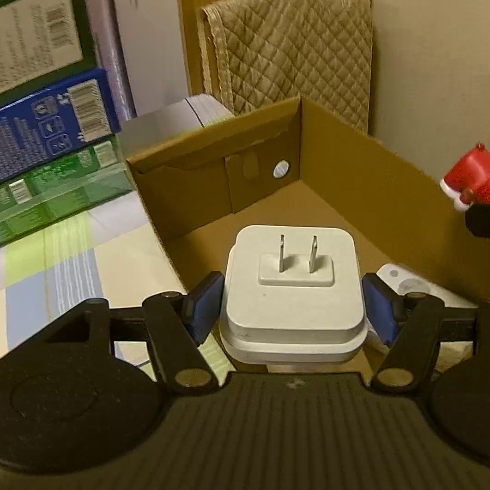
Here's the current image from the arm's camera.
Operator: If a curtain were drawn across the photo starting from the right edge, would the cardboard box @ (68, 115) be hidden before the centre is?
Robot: No
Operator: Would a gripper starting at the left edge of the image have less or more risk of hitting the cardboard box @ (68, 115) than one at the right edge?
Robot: More
